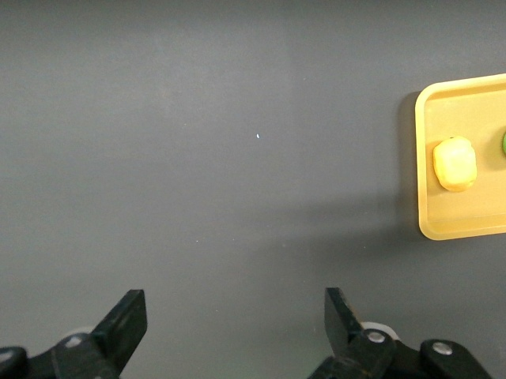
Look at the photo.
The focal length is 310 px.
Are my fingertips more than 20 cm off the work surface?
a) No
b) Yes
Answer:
b
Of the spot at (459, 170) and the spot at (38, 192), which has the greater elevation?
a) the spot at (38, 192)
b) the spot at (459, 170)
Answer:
b
